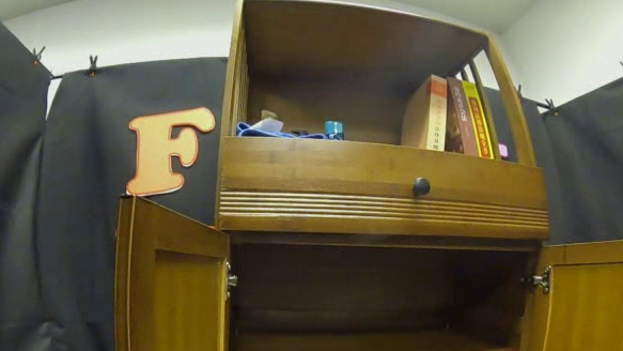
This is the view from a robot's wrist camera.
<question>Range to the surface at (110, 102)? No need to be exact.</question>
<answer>1.05 meters.</answer>
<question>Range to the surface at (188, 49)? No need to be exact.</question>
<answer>1.24 meters.</answer>
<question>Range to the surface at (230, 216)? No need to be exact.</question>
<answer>0.45 meters.</answer>
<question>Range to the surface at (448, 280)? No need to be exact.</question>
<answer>0.82 meters.</answer>
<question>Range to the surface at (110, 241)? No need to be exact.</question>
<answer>0.87 meters.</answer>
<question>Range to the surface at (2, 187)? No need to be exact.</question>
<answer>0.64 meters.</answer>
